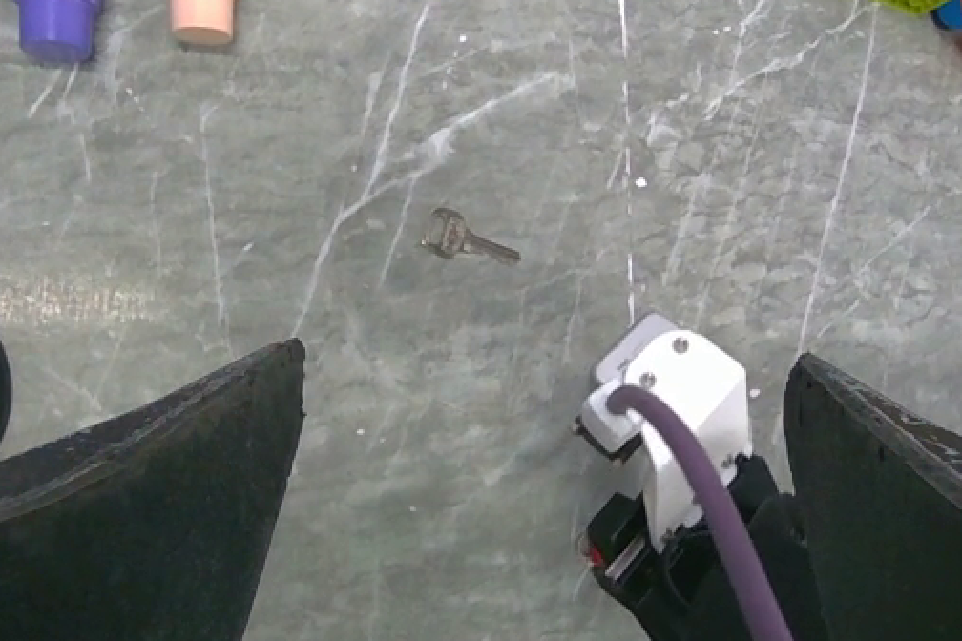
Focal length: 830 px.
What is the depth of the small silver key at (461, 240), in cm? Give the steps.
Physical size ≈ 4.5 cm
Edges: (430, 225), (508, 264)
Size in the image = √((508 - 430)² + (264 - 225)²) = 87 px
Distance from the camera = focal length · physical size / size in the image = 830 · 4.5 / 87 = 42.9 cm
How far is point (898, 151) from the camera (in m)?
0.589
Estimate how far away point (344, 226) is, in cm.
39.5
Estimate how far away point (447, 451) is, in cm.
40.2
